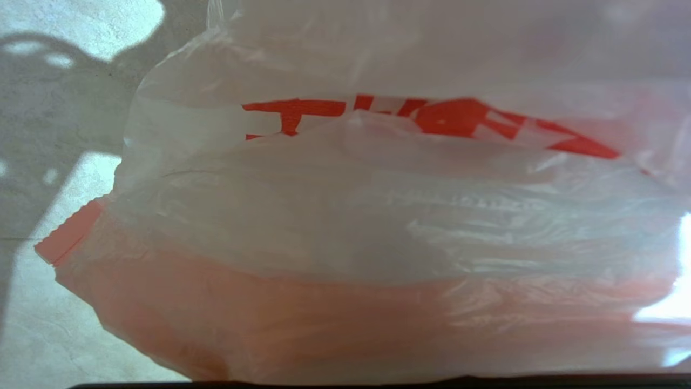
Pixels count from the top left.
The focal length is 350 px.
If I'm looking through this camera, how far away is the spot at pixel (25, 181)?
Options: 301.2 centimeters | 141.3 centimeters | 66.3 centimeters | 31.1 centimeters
31.1 centimeters

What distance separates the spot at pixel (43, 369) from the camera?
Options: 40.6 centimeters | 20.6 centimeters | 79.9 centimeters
40.6 centimeters

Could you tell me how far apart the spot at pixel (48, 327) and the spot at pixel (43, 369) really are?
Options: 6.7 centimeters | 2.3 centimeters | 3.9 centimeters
6.7 centimeters

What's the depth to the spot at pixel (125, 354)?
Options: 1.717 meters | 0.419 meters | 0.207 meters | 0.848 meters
0.419 meters

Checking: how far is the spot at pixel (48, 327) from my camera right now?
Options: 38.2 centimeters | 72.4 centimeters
38.2 centimeters

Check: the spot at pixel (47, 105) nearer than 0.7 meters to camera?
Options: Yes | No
Yes

